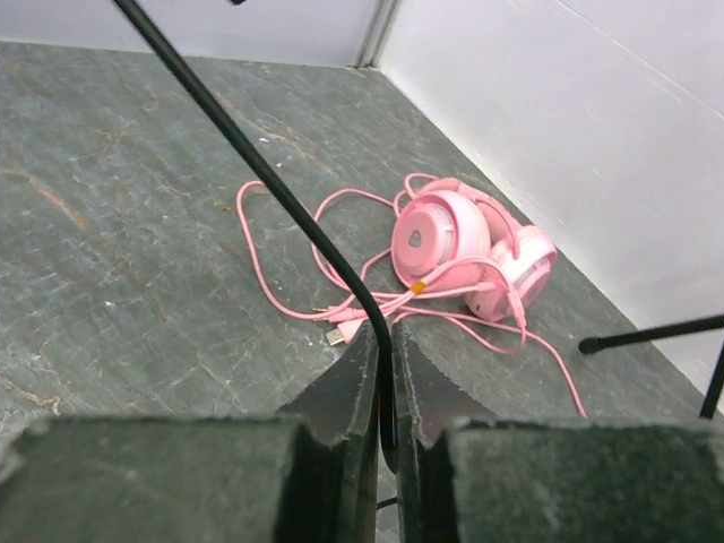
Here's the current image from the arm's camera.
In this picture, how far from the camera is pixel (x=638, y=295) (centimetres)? The camera is 61.5 centimetres from pixel (x=638, y=295).
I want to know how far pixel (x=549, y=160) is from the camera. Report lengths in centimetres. Pixel (x=549, y=160) sits about 67.6 centimetres away.
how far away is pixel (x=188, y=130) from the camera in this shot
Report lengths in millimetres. I'd say 543 millimetres.
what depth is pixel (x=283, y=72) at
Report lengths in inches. Roughly 28.4 inches from the viewpoint.
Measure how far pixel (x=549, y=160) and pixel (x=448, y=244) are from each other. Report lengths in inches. 13.2 inches
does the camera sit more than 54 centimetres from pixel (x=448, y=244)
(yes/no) No.
